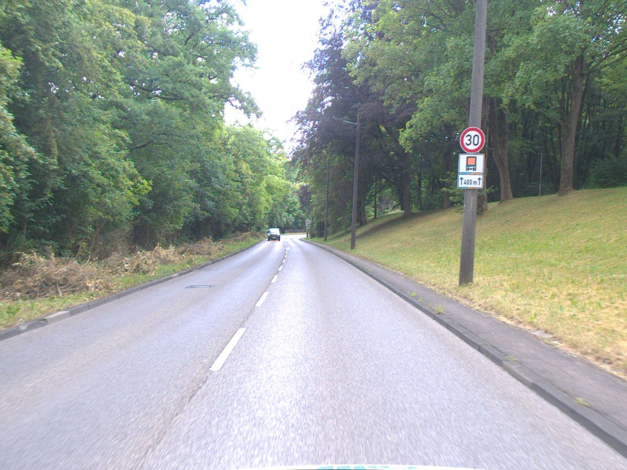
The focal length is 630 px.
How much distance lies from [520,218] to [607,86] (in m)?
15.1

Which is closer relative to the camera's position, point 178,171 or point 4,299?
point 4,299

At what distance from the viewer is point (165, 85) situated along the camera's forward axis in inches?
1145

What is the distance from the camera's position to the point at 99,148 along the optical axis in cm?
1833

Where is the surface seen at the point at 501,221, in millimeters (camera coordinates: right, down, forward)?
(8688, -619, 29036)

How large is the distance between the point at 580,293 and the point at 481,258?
8970mm

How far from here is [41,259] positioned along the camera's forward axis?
48.9ft

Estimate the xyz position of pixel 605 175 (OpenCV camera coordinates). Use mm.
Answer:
(19464, -3776, 41509)

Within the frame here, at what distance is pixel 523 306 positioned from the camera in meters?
11.0

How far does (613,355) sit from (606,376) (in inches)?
41.6

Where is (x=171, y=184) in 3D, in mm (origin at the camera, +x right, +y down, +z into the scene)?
(-6731, -2306, 30340)

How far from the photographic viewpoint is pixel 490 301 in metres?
12.4

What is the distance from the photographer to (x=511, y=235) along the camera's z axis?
2387 cm

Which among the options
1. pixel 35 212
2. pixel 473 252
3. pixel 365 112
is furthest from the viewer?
pixel 365 112

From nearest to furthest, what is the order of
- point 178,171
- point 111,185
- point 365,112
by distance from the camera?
point 111,185 → point 178,171 → point 365,112

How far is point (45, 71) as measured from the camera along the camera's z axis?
49.8ft

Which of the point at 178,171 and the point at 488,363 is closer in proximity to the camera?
the point at 488,363

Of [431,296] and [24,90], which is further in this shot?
[24,90]

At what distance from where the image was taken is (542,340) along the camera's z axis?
8.41m

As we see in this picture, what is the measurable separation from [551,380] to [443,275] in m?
12.0

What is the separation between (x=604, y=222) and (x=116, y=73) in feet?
48.8

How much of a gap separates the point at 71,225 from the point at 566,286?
50.6ft

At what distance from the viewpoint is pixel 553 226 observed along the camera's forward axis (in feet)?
72.8
